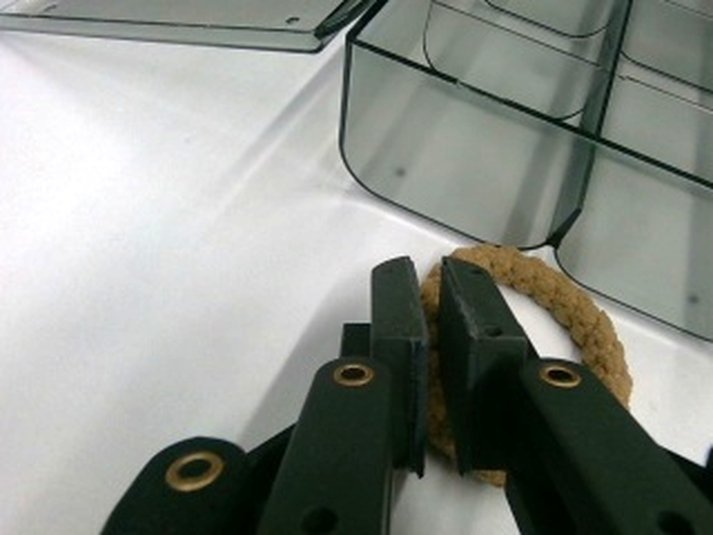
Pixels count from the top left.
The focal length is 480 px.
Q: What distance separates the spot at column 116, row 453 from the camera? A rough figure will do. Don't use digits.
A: ninety-four millimetres
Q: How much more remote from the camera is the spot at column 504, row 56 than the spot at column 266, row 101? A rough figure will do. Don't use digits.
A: twenty-three millimetres
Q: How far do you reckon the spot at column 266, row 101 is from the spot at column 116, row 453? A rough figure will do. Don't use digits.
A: one hundred five millimetres
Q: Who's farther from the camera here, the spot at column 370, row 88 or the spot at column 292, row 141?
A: the spot at column 292, row 141
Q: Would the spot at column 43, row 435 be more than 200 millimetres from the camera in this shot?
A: no
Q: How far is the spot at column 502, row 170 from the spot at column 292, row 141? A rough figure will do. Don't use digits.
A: sixty-five millimetres
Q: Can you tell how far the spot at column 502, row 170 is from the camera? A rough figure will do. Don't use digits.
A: one hundred seven millimetres
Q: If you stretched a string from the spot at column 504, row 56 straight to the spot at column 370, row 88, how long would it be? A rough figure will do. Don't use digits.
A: ninety-four millimetres
